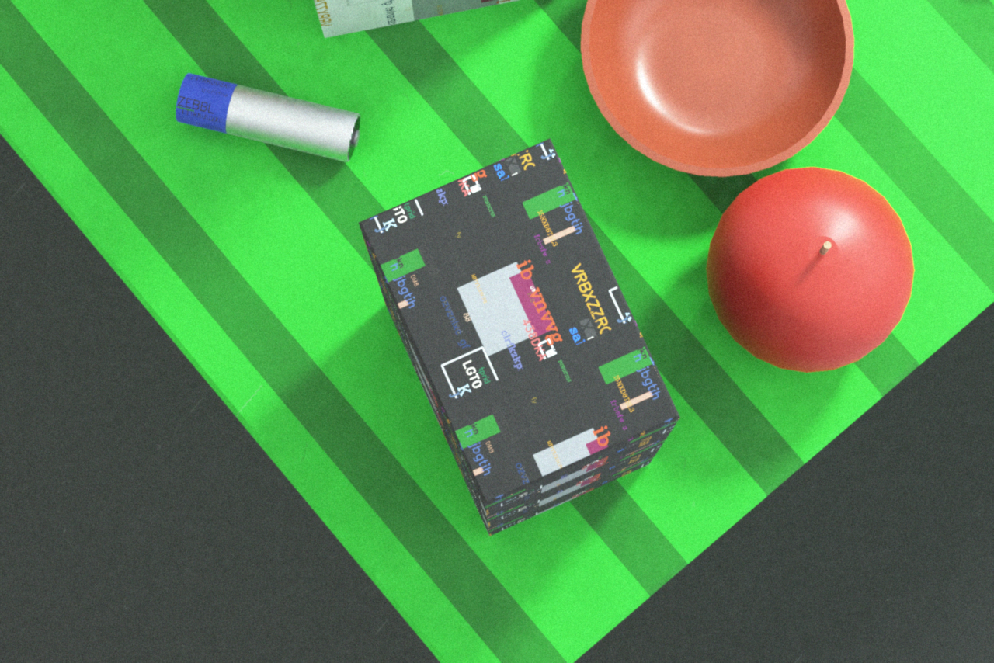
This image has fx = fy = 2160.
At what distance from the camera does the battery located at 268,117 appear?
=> 78.0 centimetres.
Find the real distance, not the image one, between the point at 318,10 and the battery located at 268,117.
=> 4.3 centimetres.
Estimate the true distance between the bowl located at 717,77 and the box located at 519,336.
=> 19.8 centimetres.
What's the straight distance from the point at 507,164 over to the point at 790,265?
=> 12.5 centimetres.
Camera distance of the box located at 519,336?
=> 64.0 centimetres.
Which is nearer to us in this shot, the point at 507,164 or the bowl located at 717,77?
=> The point at 507,164.
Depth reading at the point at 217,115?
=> 78.2 centimetres.
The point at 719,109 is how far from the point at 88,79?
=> 23.4 centimetres.
